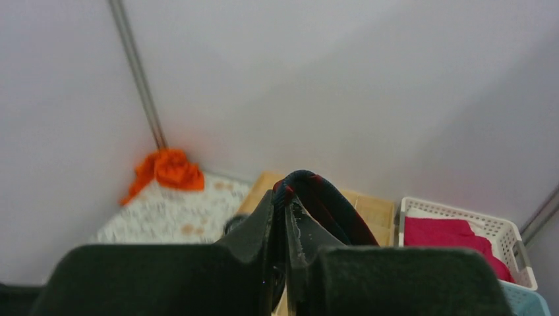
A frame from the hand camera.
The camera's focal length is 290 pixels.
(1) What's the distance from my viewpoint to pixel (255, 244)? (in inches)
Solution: 3.1
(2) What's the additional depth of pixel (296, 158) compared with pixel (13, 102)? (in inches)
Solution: 11.6
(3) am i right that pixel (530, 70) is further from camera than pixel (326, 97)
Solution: no
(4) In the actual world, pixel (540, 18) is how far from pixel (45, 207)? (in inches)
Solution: 46.3
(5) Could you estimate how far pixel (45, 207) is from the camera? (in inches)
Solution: 29.1
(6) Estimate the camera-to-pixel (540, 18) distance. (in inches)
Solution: 20.3
